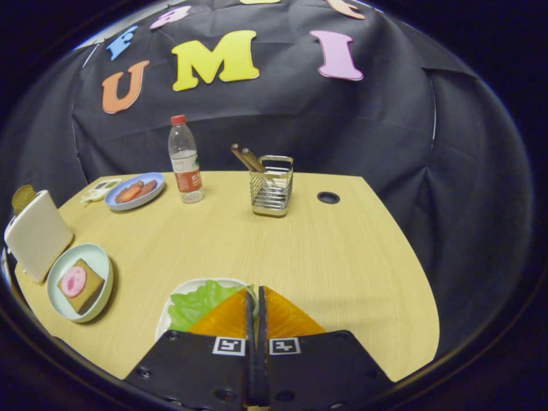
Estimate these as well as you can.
Q: Estimate the distance between the camera and the desk located at (232, 240). A rough figure will do.
A: The distance between the lens and the desk located at (232, 240) is 315 mm.
Q: Need the farther of pixel (213, 338) and pixel (242, 101) from the camera.
A: Comparing pixel (213, 338) with pixel (242, 101), the object at greater depth is pixel (242, 101).
Q: How far is pixel (345, 114) from me, looking through this camera? A rough figure will do.
A: By my estimate, pixel (345, 114) is 549 mm from the camera.
Q: Who is nearer to the camera, pixel (269, 162) or pixel (150, 188)?
A: For pixel (269, 162) versus pixel (150, 188), closer to the camera is pixel (150, 188).
Q: depth of pixel (392, 124)
A rough figure will do.
A: In camera coordinates, pixel (392, 124) has a depth of 521 mm.
Q: How far is pixel (329, 193) from where the picture was taken? A rough figure will do.
A: In camera coordinates, pixel (329, 193) has a depth of 463 mm.
